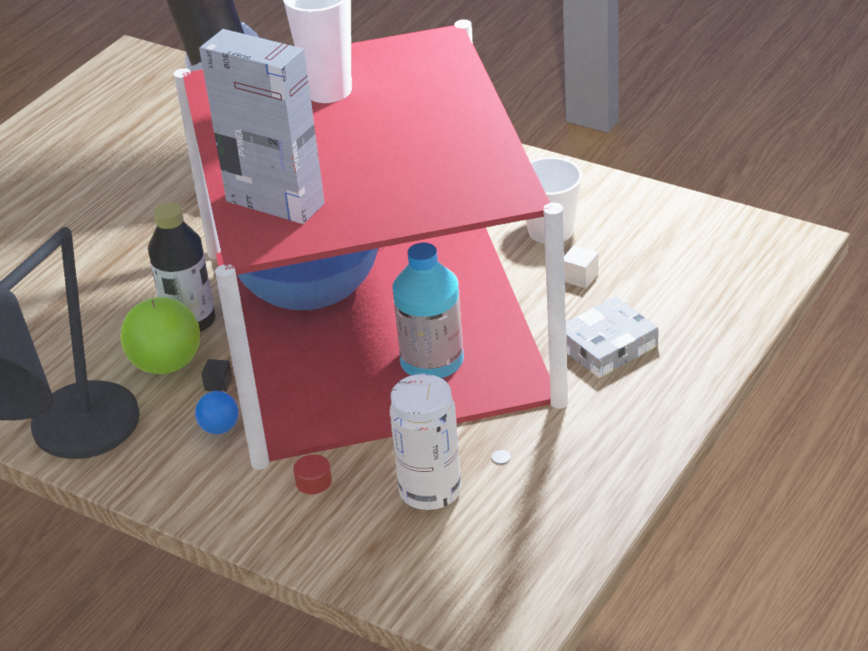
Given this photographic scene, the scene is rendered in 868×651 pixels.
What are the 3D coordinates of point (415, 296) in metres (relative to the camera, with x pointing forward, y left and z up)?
(1.756, 0.019, 0.030)

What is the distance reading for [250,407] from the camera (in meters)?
1.69

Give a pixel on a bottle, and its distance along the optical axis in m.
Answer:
(180, 264), 1.855 m

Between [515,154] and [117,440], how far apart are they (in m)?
0.50

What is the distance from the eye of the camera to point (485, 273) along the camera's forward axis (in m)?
1.95

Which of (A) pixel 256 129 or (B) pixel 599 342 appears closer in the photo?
(A) pixel 256 129

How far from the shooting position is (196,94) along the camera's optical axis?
1.84 metres

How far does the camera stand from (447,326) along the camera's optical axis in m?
1.78

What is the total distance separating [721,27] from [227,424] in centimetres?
244.5

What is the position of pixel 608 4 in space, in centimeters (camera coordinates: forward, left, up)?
(342.5, -34.3, 63.2)

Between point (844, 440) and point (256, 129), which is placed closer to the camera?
point (256, 129)

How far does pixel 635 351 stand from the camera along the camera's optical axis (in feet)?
5.99

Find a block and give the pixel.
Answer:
(580,266)

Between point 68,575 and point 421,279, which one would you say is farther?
point 68,575

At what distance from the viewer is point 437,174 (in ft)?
5.54

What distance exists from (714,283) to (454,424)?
43.5 centimetres

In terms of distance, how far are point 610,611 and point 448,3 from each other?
1.92m

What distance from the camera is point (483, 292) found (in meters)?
1.93

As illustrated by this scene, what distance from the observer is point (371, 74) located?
184.4 centimetres
